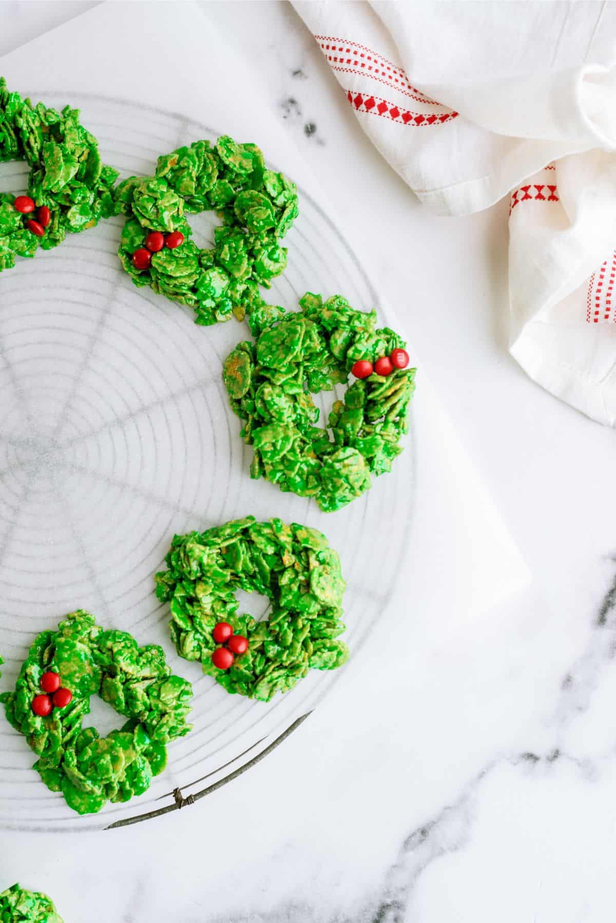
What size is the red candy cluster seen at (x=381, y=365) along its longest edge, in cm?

2 centimetres.

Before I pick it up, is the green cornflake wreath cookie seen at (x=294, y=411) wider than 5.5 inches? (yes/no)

no

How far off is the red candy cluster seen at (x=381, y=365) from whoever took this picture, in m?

Approximately 0.51 metres.

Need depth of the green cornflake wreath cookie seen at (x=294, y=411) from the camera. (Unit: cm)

Somewhere near 51 centimetres.

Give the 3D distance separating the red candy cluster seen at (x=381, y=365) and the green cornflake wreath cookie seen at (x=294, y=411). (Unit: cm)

I get 4 centimetres.

